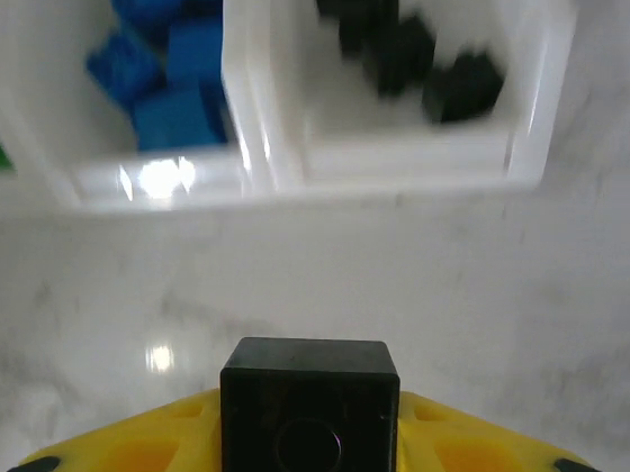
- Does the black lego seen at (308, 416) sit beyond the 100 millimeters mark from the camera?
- No
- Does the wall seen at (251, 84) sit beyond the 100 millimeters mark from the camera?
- Yes
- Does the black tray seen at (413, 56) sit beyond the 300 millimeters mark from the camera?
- No
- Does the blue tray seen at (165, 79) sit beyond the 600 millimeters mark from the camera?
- No
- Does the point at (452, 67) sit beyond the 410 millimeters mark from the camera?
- No
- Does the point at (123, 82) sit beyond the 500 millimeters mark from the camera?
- No
